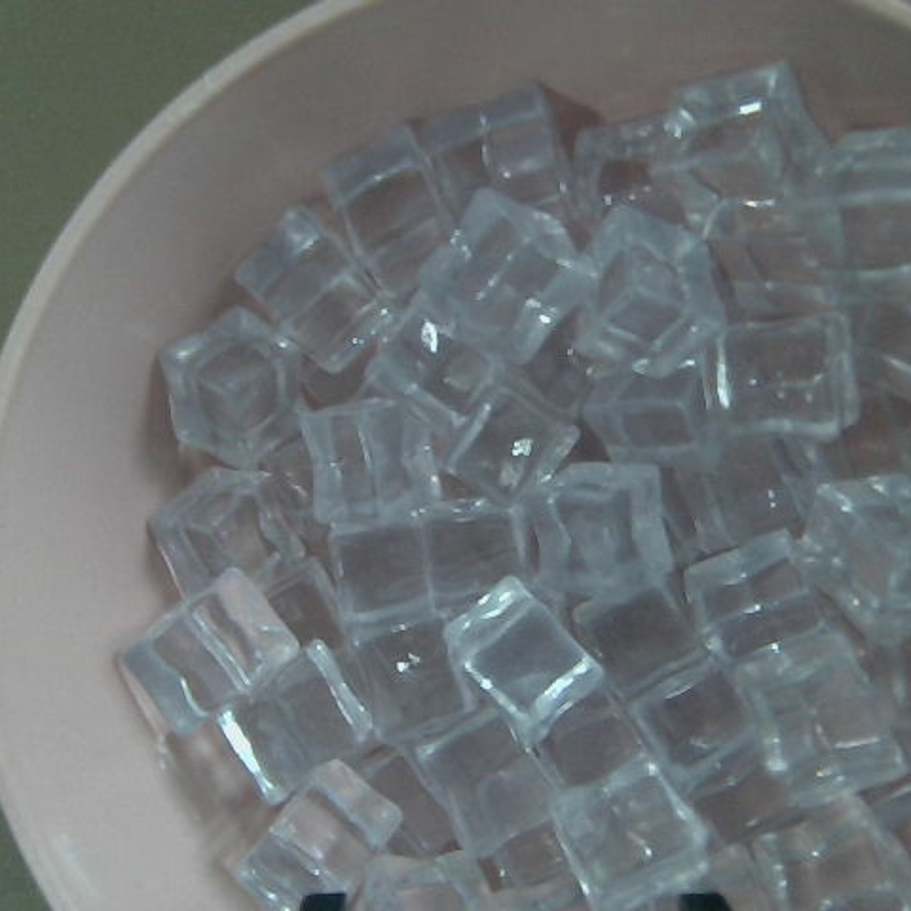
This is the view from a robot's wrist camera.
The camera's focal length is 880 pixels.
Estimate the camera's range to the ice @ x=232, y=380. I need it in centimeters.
18.0
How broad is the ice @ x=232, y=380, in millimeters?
30
